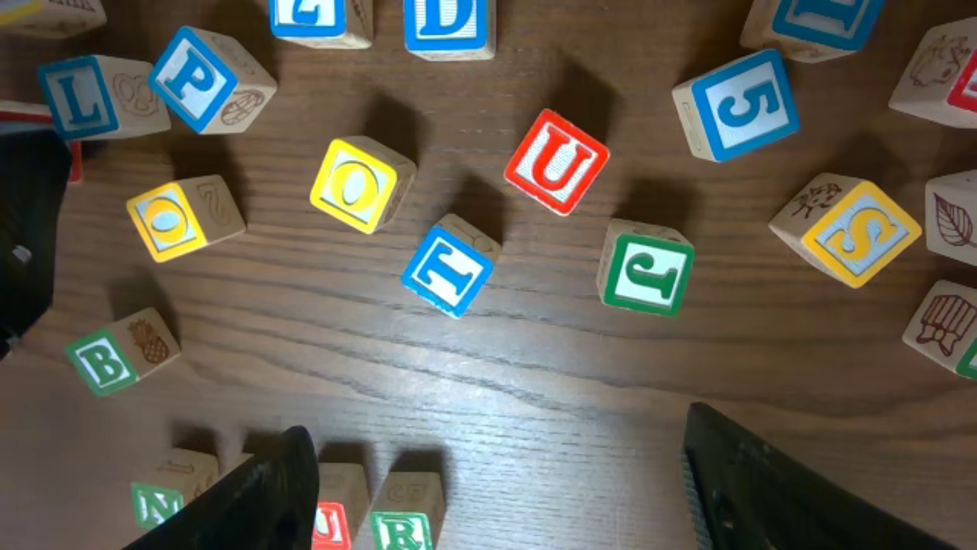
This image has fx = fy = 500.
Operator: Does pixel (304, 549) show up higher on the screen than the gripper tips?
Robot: No.
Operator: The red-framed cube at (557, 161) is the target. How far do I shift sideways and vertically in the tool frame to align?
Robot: Right by 2.7 cm and up by 3.2 cm.
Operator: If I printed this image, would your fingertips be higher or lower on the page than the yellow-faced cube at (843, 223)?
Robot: Lower.
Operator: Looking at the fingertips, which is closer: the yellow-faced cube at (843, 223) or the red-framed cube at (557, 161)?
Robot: The red-framed cube.
